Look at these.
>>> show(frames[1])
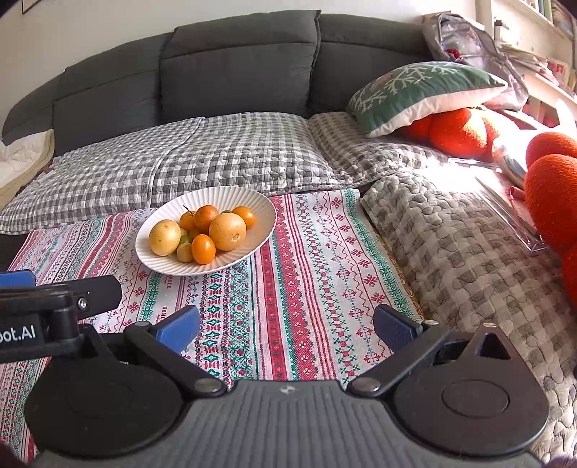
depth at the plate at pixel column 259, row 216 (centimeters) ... 39.5
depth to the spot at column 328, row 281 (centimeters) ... 32.2
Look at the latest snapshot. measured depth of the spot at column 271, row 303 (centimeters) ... 30.5
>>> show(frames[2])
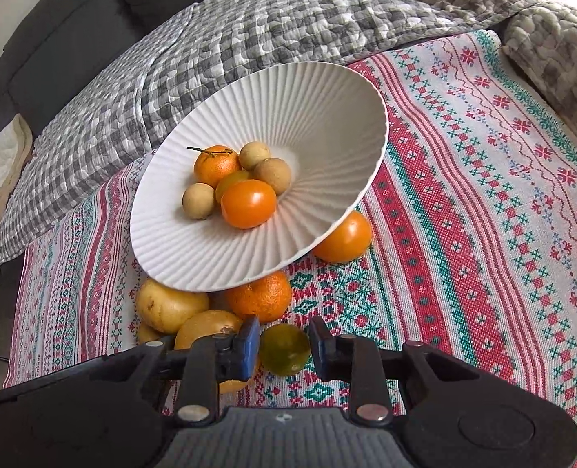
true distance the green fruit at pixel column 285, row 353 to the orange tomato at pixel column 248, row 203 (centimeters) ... 9.4
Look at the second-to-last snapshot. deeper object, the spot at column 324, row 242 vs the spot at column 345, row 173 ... spot at column 345, row 173
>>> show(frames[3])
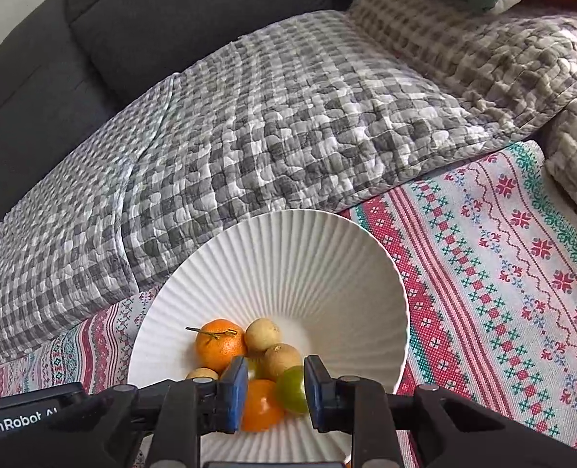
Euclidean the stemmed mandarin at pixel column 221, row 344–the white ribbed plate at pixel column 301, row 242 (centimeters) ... 9.2
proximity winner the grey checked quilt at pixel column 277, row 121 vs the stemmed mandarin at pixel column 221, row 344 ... stemmed mandarin
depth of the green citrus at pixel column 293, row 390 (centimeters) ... 18.3
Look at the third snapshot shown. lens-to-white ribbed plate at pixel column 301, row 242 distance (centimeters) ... 26.3
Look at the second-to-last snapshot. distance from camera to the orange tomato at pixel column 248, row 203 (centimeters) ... 18.6
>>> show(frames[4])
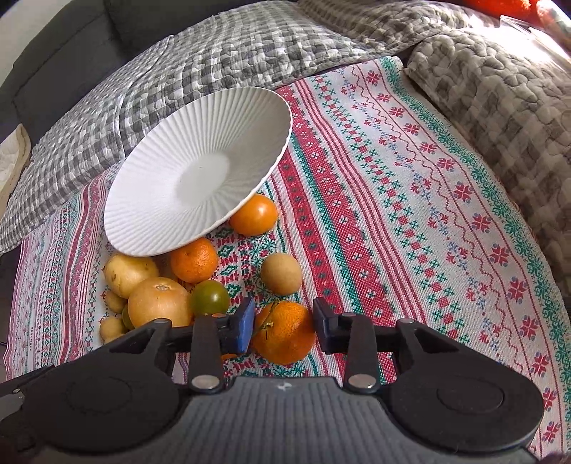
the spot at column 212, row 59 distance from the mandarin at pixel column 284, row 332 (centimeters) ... 35.7
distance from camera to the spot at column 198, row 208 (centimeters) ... 22.3
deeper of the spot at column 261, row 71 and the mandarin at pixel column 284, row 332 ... spot at column 261, row 71
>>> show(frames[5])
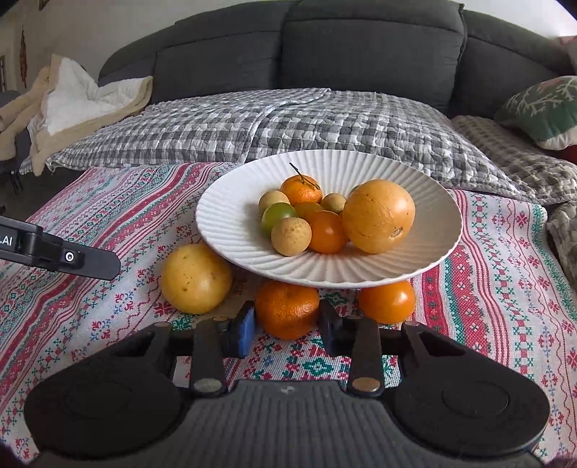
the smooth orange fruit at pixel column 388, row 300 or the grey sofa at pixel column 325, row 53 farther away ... grey sofa
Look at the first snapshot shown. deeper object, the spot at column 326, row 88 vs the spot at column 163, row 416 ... spot at column 326, row 88
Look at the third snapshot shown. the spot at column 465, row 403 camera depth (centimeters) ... 7.3
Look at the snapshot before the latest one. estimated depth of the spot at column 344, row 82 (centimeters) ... 24.0
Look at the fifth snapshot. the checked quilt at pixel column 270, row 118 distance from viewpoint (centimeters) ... 36.8
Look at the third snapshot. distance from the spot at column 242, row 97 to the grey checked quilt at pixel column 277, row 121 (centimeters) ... 10.9
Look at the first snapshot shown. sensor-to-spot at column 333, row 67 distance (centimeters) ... 77.8
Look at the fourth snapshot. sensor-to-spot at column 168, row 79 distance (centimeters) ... 31.2
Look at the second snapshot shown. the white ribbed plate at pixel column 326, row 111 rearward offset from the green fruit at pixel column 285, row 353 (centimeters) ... 8.3
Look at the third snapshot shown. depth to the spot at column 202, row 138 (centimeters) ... 38.0
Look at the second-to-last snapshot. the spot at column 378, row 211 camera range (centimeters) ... 18.0
